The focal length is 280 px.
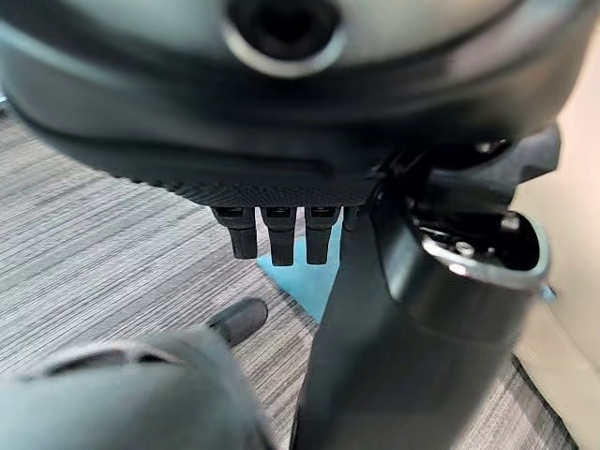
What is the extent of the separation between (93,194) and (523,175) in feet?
2.337

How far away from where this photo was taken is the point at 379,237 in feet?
0.228

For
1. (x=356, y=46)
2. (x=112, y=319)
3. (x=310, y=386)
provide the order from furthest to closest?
(x=112, y=319), (x=310, y=386), (x=356, y=46)

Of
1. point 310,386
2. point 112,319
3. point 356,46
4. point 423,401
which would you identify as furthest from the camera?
point 112,319

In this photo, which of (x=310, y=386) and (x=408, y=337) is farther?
(x=310, y=386)

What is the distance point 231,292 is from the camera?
59.2 cm

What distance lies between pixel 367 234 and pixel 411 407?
0.145 ft

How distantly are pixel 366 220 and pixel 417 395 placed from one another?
1.75 inches

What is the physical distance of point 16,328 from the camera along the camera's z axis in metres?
0.497

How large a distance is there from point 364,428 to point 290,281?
1.799ft

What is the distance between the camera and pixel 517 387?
684mm

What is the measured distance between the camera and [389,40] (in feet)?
0.161

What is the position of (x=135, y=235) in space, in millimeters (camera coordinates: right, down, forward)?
(-360, 0, 576)

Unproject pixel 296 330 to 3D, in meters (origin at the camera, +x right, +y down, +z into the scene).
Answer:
(-0.036, 0.201, 0.605)

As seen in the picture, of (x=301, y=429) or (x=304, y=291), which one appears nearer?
(x=301, y=429)

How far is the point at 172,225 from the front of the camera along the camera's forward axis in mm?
593

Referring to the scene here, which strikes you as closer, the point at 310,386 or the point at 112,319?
the point at 310,386

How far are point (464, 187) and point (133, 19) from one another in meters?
0.070

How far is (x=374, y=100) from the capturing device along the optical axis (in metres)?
0.052

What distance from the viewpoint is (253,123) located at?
0.054 metres

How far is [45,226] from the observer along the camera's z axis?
54.5 centimetres

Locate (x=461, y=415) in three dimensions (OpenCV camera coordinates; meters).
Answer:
(0.037, 0.045, 0.071)
